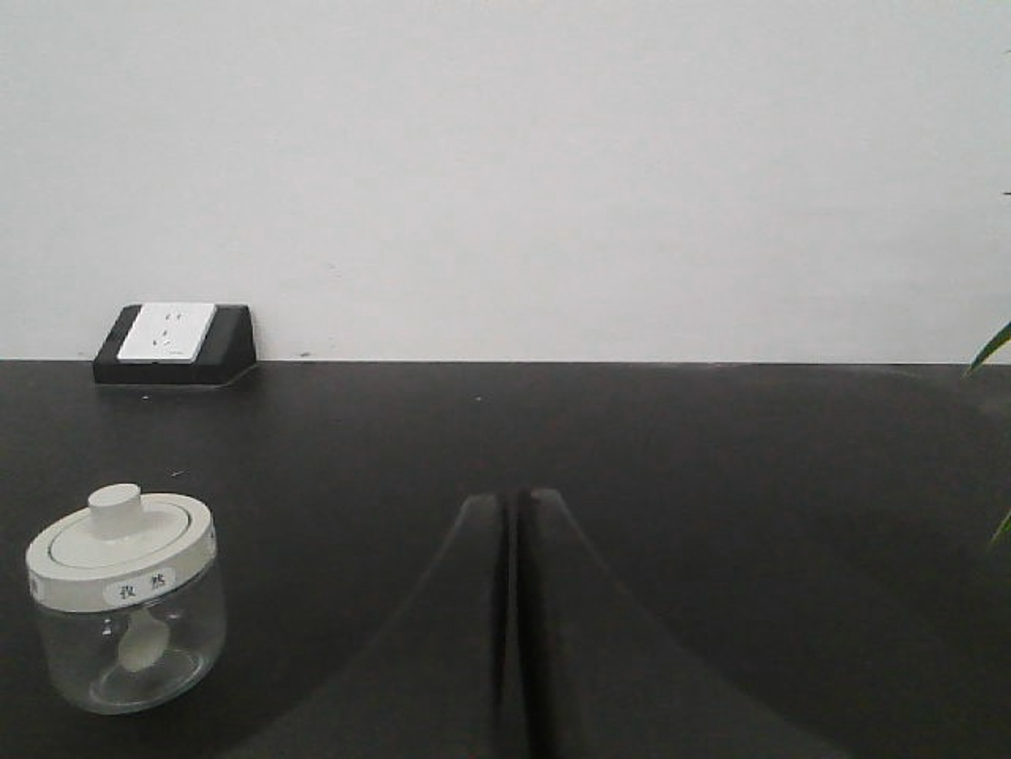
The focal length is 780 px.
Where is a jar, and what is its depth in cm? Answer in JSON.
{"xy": [125, 619], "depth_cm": 35.4}
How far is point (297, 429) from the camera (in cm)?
72.2
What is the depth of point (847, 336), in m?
0.875
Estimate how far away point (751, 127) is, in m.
0.806
